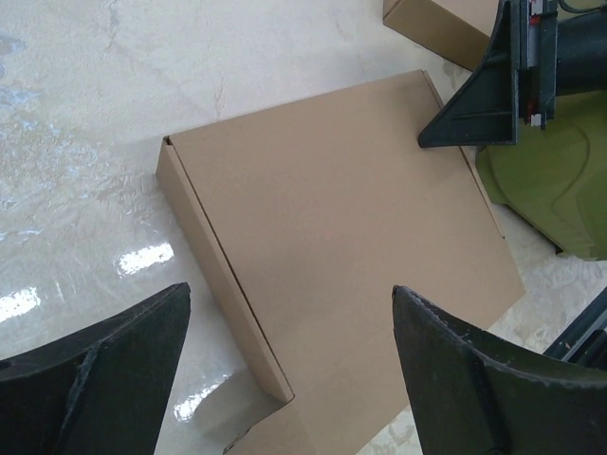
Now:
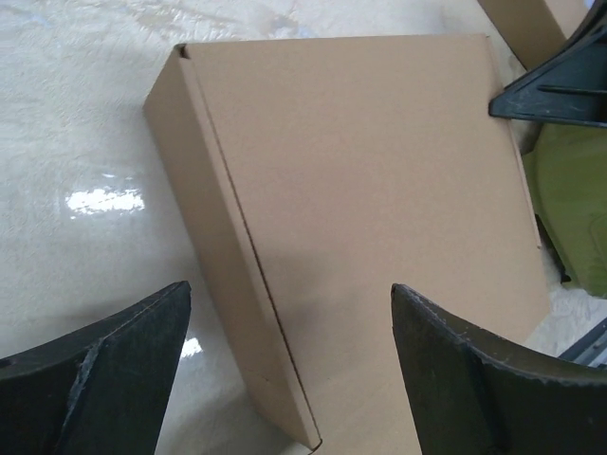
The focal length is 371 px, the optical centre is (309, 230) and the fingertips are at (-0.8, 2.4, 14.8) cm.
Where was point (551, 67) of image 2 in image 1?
[457, 98]
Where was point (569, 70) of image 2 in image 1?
[473, 97]
